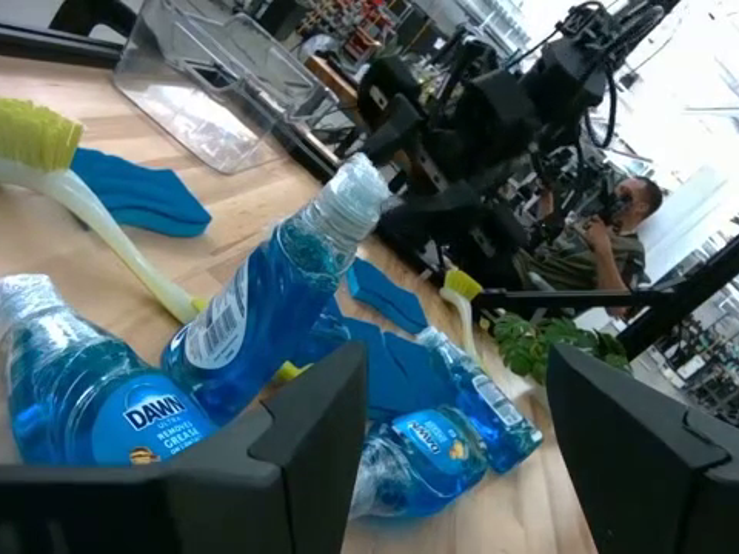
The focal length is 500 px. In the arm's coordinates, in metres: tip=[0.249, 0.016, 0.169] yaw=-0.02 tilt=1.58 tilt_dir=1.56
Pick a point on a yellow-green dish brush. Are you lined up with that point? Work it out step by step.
Yellow-green dish brush: at (16, 140)
Where the gripper would land, going straight down: below the image
Offset right in the image: about -0.209 m
Offset up in the image: about 0.199 m
Image right, in the arm's axes = (cos(yaw), sin(yaw)) = (cos(-0.02), sin(-0.02)) = (1.000, -0.020)
Image up, in the arm's axes = (-sin(yaw), cos(yaw)) = (0.020, 1.000)
Move = offset right * image right + offset up * image up = -0.209 * (1.000, -0.020) + 0.199 * (0.020, 1.000) = (-0.205, 0.203) m
New position = tip + move = (0.249, 0.016) + (-0.205, 0.203) = (0.044, 0.219) m
Length of the move = sqrt((-0.205)^2 + 0.203^2) = 0.289 m
Lined up (within 0.02 m)? 0.289 >= 0.02, so no
